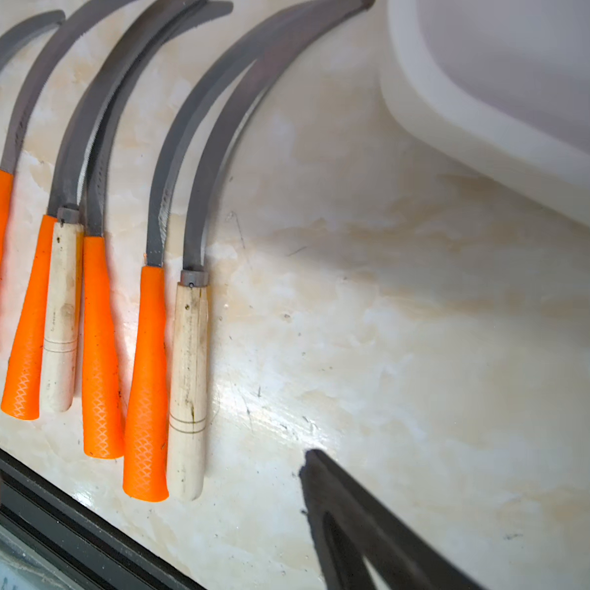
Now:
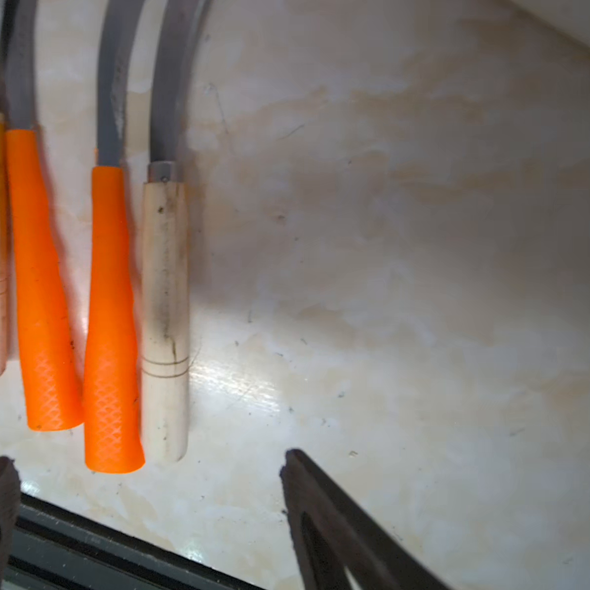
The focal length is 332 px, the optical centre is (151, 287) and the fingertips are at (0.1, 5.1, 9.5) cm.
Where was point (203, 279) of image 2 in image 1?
[222, 356]
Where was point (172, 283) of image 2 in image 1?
[193, 361]
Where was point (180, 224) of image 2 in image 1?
[202, 318]
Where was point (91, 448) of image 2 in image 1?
[128, 476]
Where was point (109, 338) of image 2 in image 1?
[146, 395]
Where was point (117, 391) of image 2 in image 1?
[149, 436]
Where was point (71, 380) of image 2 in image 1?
[117, 421]
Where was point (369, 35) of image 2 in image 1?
[361, 182]
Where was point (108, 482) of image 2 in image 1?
[141, 507]
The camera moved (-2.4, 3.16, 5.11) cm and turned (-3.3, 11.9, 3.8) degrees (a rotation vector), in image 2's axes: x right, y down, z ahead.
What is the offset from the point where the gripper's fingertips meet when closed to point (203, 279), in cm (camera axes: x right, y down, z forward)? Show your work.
Same point in image 1: (222, 356)
Lens distortion: small, but non-square pixels can throw off triangulation
Depth ≈ 17.0 cm
Right of the camera = (x - centre x) · depth / focal length = (203 - 151) · 17.0 / 332 = 2.7 cm
Down from the camera = (y - centre y) · depth / focal length = (279 - 287) · 17.0 / 332 = -0.4 cm
Offset = (right, down, depth) - fingertips = (2.7, -0.4, 17.0) - (0.1, 5.1, 9.5) = (2.6, -5.5, 7.5) cm
Between the fingers? no
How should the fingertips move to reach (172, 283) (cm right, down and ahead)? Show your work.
Same point in image 1: (193, 361)
Lens distortion: small, but non-square pixels can throw off triangulation
Depth ≈ 15.7 cm
Right of the camera = (x - centre x) · depth / focal length = (172 - 151) · 15.7 / 332 = 1.0 cm
Down from the camera = (y - centre y) · depth / focal length = (283 - 287) · 15.7 / 332 = -0.2 cm
Offset = (right, down, depth) - fingertips = (1.0, -0.2, 15.7) - (0.1, 5.1, 9.5) = (0.9, -5.3, 6.2) cm
Between the fingers? no
